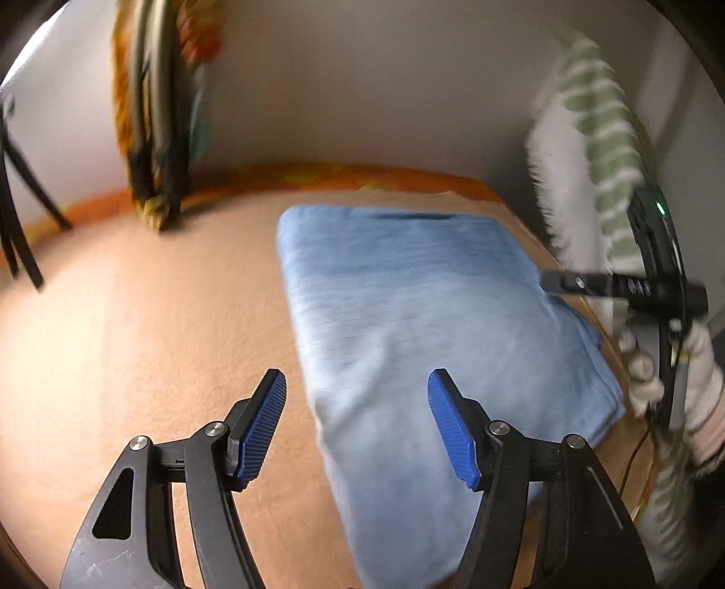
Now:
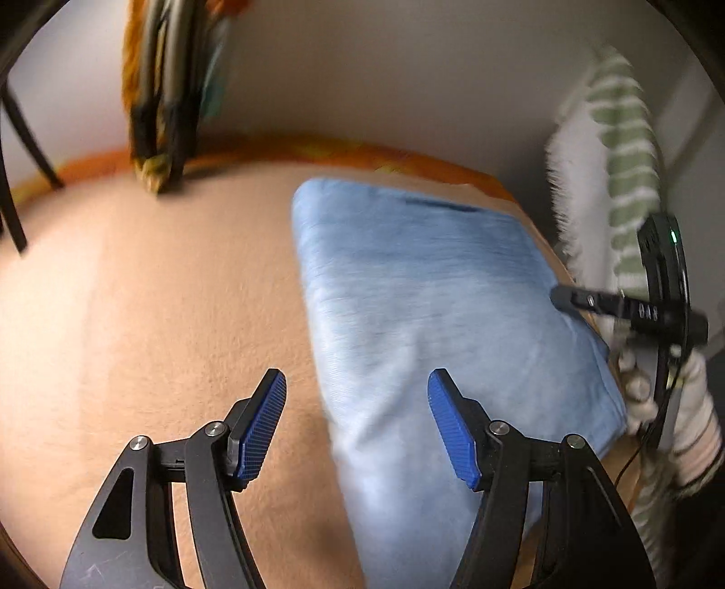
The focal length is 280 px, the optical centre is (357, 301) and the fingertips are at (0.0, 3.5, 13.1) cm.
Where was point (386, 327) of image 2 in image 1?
[359, 331]
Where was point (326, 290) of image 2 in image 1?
[305, 303]
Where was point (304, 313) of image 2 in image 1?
[290, 325]
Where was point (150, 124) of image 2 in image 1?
[146, 168]
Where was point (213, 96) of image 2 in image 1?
[200, 137]
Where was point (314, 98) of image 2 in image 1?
[294, 128]
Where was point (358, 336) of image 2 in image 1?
[333, 340]
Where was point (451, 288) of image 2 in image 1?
[424, 292]
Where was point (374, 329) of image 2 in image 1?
[348, 333]
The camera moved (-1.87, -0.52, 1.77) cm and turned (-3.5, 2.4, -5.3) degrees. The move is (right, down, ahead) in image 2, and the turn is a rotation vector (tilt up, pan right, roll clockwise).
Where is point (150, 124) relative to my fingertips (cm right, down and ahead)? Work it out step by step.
In image 1: (146, 168)
Lens distortion: too large to triangulate
Depth: about 14.6 cm
Right of the camera: about -17.1 cm
Down from the camera: about -14.6 cm
Offset = (right, down, depth) - fingertips = (-17.1, -14.6, 14.6) - (0.0, 3.5, 13.1) = (-17.1, -18.1, 1.5) cm
Between the fingers? no
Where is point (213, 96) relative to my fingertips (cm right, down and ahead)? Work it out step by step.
In image 1: (200, 137)
Lens distortion: too large to triangulate
Depth: about 15.3 cm
Right of the camera: about -11.4 cm
Down from the camera: about -16.1 cm
Offset = (right, down, depth) - fingertips = (-11.4, -16.1, 15.3) - (0.0, 3.5, 13.1) = (-11.4, -19.6, 2.2) cm
Between the fingers? no
